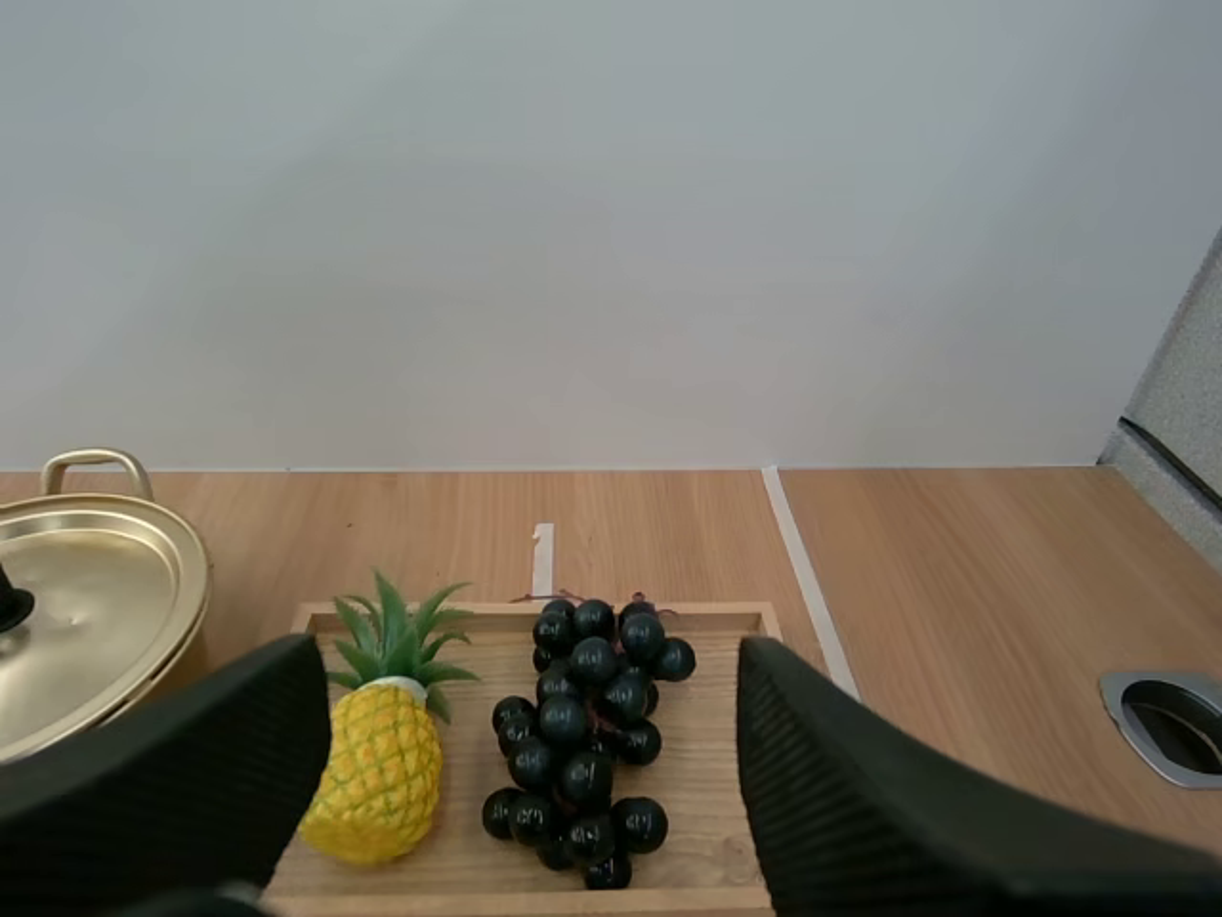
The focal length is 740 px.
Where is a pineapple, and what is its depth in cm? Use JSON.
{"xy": [375, 801], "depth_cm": 28.0}
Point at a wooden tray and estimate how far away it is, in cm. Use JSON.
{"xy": [464, 874], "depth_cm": 31.0}
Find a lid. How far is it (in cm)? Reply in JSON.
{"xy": [104, 591], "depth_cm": 34.3}
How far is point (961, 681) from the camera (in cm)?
40.5
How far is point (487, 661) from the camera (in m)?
0.40
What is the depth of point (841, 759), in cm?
7.5
